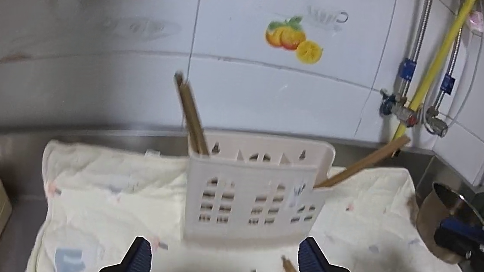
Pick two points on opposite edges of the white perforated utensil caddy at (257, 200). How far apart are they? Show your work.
True size ~ 14.9 cm
Opposite edges: (255, 245), (262, 134)
Apparent size = sqrt((262 - 255)**2 + (245 - 134)**2) = 111 px
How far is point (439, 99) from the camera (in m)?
0.417
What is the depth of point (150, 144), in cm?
36.2
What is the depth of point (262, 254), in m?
0.356
